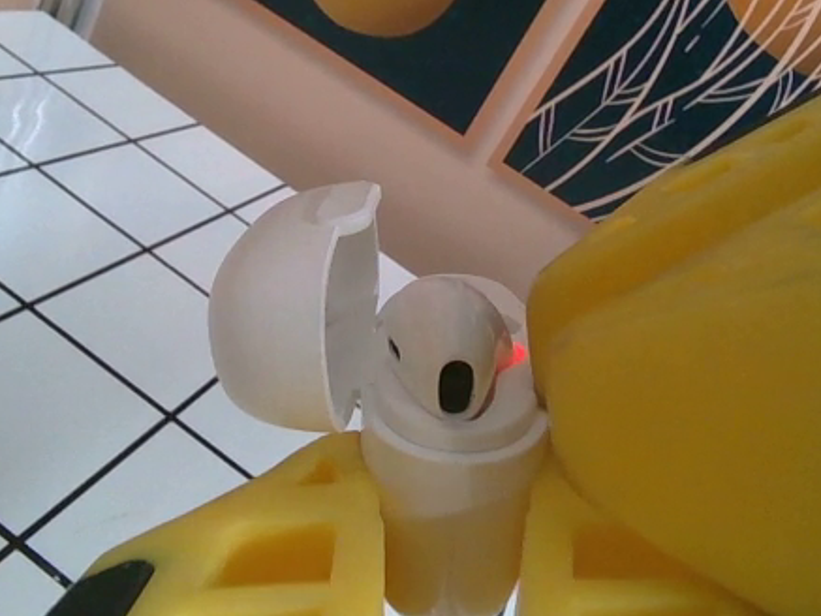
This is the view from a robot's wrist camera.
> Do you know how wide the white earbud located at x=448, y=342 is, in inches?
0.6 in.
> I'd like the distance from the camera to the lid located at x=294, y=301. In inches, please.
2.9 in.
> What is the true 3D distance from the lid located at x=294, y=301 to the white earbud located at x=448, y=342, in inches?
0.6 in.
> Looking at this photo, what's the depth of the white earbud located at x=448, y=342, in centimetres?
7.5 cm.
